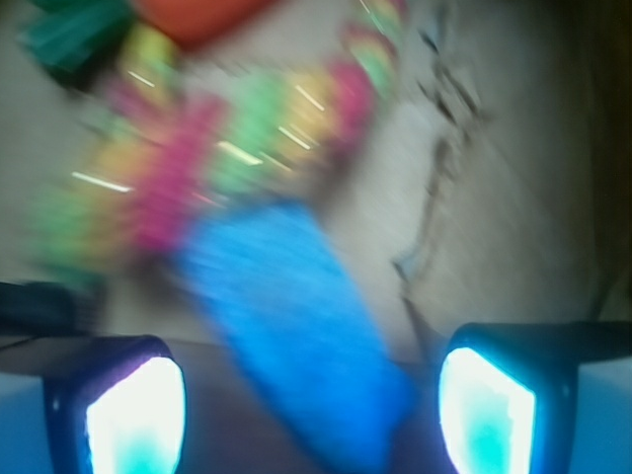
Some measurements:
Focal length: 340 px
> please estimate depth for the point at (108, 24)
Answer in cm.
9.1 cm
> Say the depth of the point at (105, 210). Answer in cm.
8.9 cm
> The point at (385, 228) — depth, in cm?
10.2 cm
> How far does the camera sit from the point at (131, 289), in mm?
96 mm
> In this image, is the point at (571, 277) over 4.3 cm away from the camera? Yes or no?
Yes
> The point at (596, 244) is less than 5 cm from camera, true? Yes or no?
No
